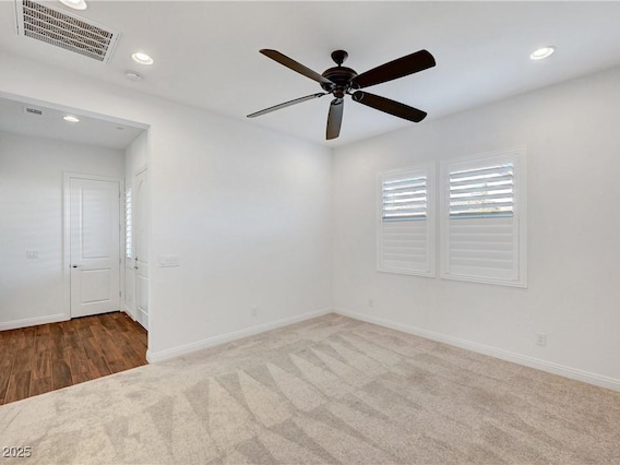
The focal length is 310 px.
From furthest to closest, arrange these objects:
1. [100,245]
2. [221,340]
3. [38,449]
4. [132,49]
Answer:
1. [100,245]
2. [221,340]
3. [132,49]
4. [38,449]

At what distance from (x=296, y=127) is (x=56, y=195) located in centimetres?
390

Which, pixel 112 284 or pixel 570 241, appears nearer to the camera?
pixel 570 241

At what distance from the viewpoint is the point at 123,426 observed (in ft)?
7.43

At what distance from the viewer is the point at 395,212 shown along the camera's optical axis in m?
4.35

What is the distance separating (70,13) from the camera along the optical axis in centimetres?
209

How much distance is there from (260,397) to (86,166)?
4771mm

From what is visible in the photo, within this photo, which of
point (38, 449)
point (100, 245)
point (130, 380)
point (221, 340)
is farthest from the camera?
point (100, 245)

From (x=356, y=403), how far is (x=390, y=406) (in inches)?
10.6

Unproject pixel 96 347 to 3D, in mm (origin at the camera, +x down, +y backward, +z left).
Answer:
(1400, -3847, 2585)

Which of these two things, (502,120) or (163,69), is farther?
(502,120)

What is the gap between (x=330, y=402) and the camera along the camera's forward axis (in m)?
2.54

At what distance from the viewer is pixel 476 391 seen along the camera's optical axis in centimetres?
268

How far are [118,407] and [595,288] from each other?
13.8 feet

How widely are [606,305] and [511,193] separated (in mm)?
1291

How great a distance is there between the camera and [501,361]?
10.7 ft

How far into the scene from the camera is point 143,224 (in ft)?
14.8

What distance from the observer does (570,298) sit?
288 centimetres

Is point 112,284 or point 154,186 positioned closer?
point 154,186

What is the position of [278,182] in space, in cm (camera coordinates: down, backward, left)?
(-72, -452, 44)

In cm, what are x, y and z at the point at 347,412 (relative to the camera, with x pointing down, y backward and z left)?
(140, -240, -30)

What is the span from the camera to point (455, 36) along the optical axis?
2.25 meters

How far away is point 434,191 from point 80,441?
4.06m
